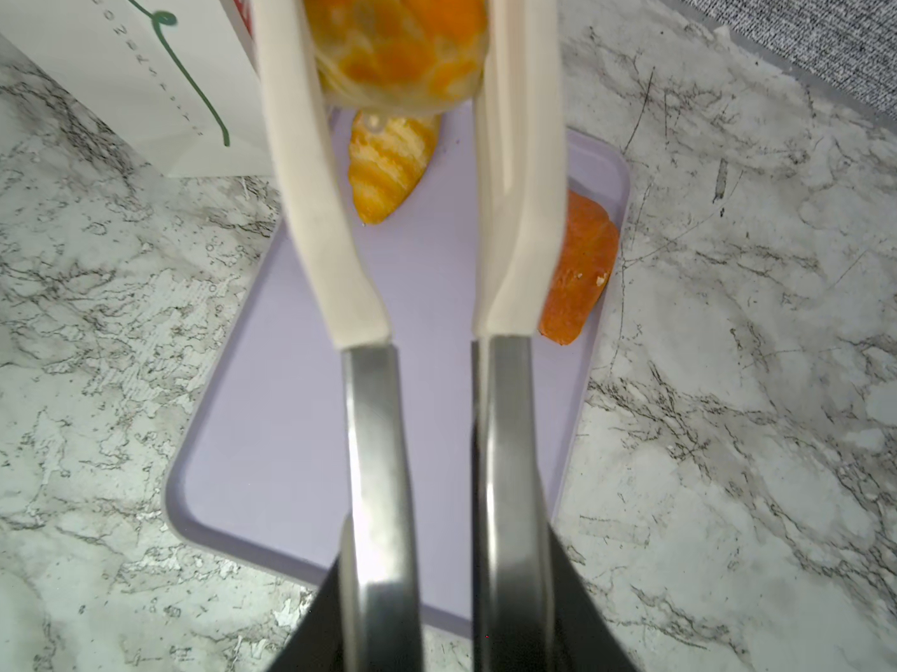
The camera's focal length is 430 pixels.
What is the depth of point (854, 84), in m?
0.45
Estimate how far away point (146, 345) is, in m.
0.32
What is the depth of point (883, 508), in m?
0.36
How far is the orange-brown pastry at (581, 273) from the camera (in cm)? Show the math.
Real size ≈ 10.6 cm
Edge pixels: (566, 344), (596, 203)
Size in the image = √((596 - 566)² + (344 - 203)²) = 144 px
Distance = focal length · real size / size in the image = 430 · 10.6 / 144 = 31.7 cm
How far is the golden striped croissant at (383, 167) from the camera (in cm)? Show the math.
Real size ≈ 5.9 cm
Edge pixels: (349, 167), (425, 169)
Size in the image = √((425 - 349)² + (169 - 167)²) = 76 px
Distance = focal length · real size / size in the image = 430 · 5.9 / 76 = 33.4 cm
